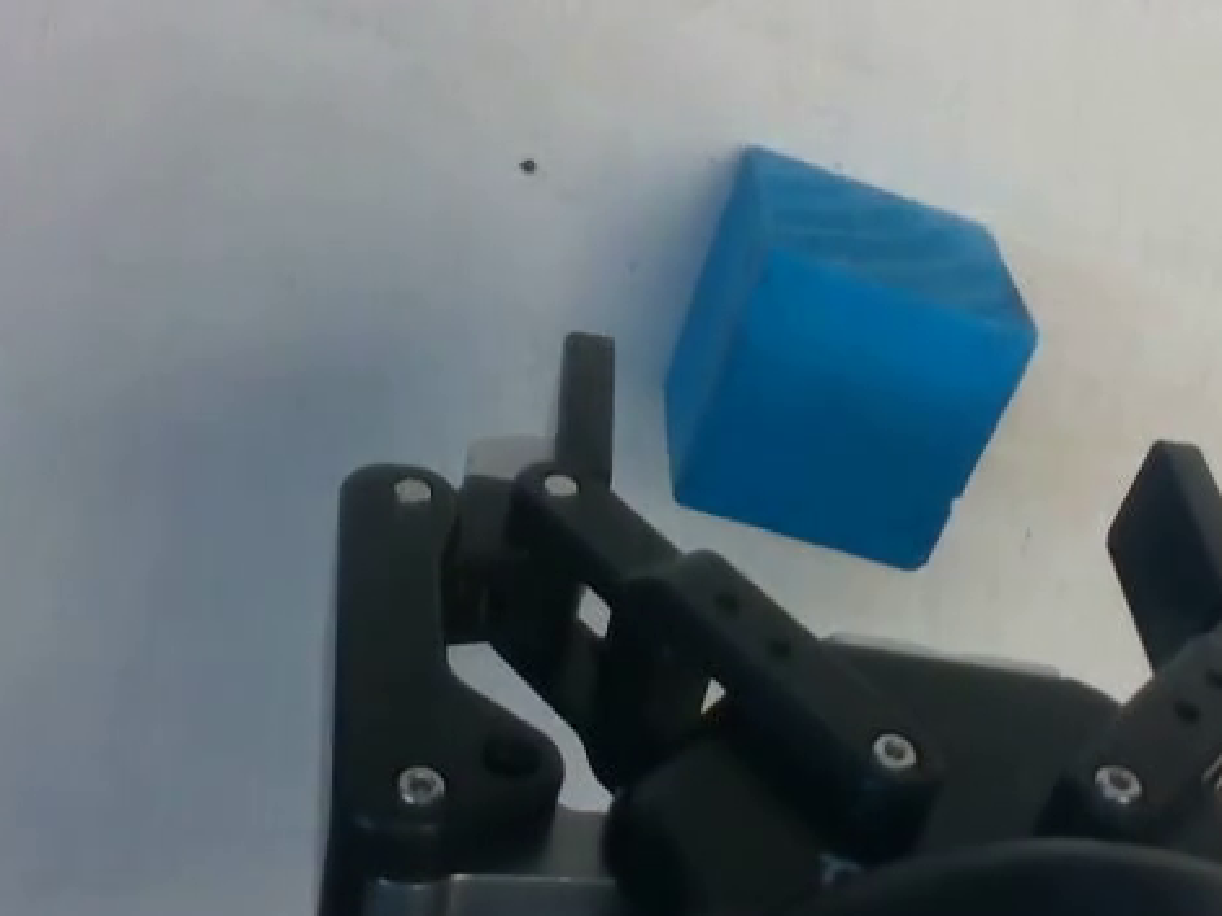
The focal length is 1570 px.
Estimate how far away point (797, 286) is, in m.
0.25
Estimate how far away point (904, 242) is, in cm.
27.0
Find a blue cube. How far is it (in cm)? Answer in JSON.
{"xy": [854, 346], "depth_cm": 25.2}
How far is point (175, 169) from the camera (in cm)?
29.1
